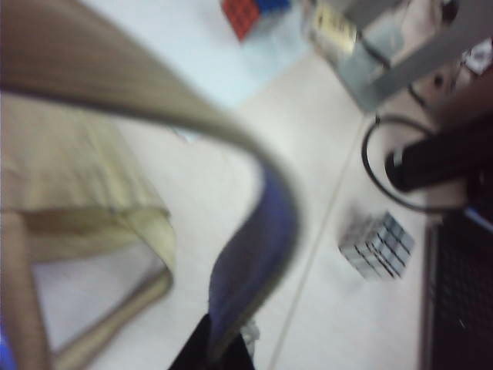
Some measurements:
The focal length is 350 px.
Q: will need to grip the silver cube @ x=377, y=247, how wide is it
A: Around 8.2 cm, I'd say.
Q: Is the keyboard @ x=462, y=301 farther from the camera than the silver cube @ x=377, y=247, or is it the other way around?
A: Probably the keyboard.
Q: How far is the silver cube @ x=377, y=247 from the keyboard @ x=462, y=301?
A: Estimated: 22.3 cm.
